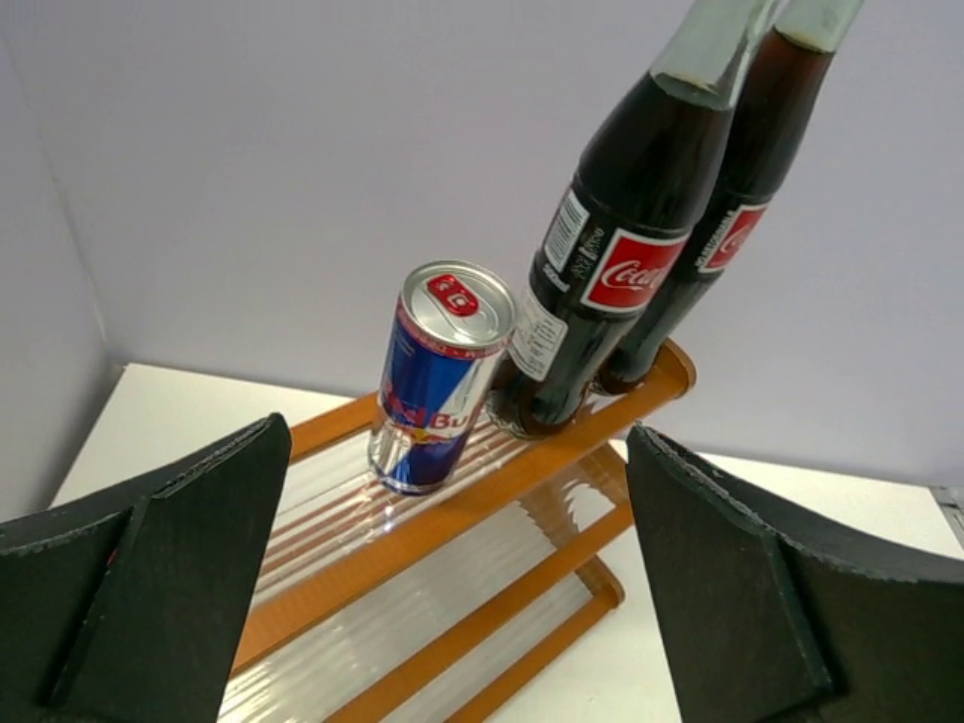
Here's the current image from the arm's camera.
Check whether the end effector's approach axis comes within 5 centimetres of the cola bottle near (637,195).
no
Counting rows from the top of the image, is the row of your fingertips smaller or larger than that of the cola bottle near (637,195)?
larger
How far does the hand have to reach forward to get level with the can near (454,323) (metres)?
0.089 metres
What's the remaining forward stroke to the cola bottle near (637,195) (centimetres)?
13.2 centimetres
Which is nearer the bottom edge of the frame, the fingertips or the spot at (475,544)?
the spot at (475,544)
